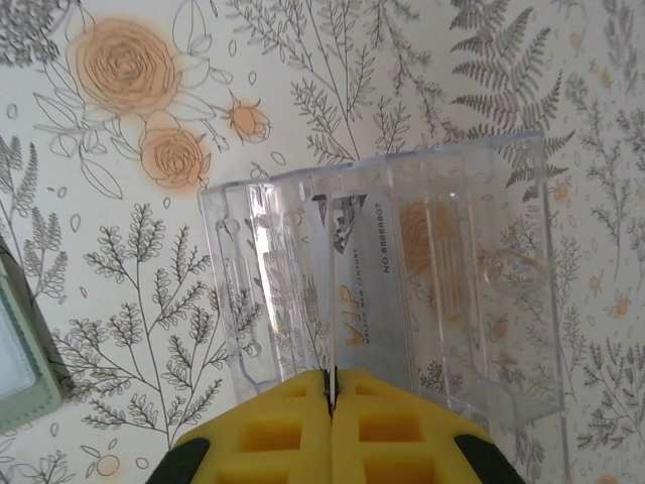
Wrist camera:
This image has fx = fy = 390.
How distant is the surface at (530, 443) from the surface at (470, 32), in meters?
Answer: Approx. 0.280 meters
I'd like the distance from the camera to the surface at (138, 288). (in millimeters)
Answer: Approx. 173 millimeters
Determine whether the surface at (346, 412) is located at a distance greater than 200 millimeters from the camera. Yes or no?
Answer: No
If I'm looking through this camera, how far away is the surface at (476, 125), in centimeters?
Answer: Approx. 24.4 centimeters
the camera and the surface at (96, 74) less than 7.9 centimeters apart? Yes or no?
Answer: No
